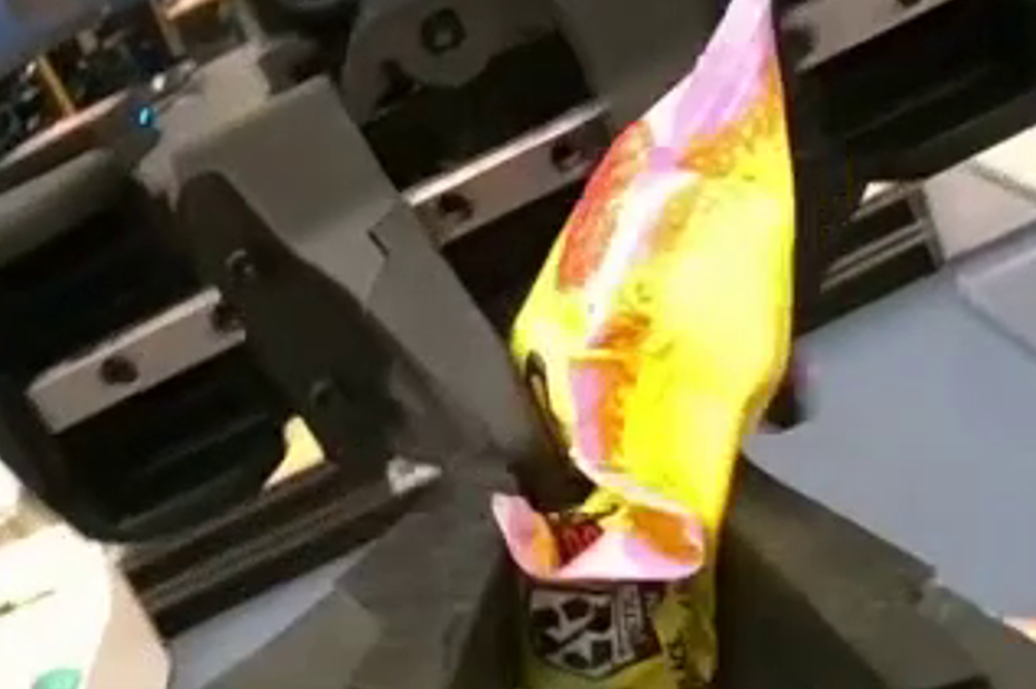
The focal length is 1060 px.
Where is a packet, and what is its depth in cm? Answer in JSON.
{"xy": [681, 249], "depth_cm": 8.9}
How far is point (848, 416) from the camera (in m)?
0.462
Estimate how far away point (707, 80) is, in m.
0.097
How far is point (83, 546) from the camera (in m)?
0.505
